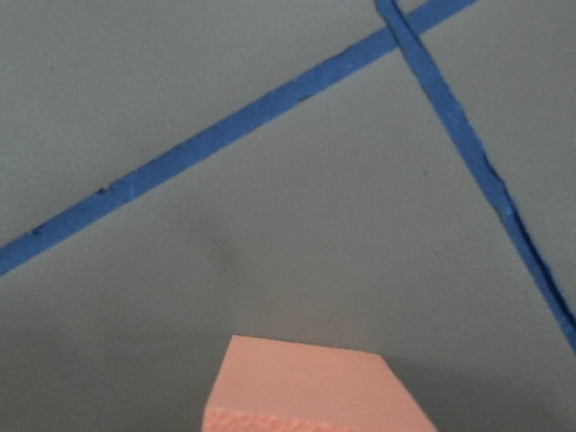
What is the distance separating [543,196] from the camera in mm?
170

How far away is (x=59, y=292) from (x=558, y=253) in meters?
0.20

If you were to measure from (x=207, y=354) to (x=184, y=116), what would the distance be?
96 mm

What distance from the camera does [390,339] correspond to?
0.17 m

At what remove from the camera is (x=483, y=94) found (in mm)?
170

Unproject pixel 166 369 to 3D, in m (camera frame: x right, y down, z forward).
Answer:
(-0.049, 0.061, 0.168)

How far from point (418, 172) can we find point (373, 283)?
0.05m

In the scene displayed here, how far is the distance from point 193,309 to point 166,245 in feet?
0.09

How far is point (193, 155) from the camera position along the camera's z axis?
0.17 m

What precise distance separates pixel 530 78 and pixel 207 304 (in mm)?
160

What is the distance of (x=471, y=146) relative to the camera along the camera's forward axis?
170 mm

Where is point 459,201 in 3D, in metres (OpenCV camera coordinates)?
(0.069, -0.007, 0.170)

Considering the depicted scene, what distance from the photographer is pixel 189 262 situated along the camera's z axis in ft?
0.55

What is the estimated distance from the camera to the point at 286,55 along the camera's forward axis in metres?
0.17

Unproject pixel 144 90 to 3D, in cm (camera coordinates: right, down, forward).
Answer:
(-5.8, -5.2, 16.9)

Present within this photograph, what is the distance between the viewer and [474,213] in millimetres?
170

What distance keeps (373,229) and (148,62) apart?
0.370 ft

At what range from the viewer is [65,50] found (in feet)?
0.55
